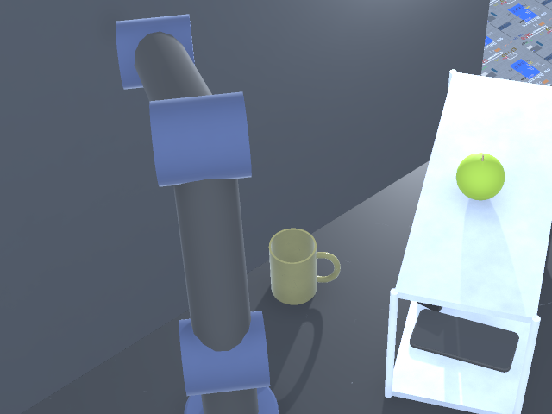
If I'm looking through this camera, how far away is the mug at pixel (299, 275)?
176cm
If I'm looking through this camera, how far away is the phone at pixel (464, 340)?
173cm
If I'm looking through this camera, how far away is pixel (494, 120)?
173cm
